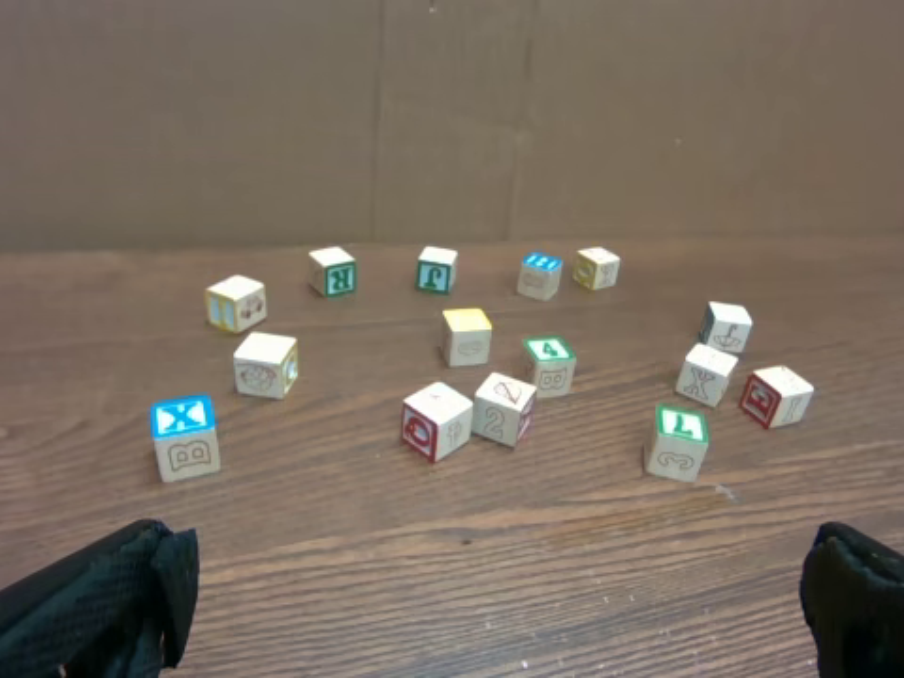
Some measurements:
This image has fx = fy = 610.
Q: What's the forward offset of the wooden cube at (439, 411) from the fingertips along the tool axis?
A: ~8.9 inches
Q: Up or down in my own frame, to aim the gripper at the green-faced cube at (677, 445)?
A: Down
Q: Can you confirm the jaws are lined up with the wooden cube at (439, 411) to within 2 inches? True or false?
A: False
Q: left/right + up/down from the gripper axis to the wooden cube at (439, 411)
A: Left: 0.8 inches, down: 4.7 inches
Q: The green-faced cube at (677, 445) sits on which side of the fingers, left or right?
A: Right
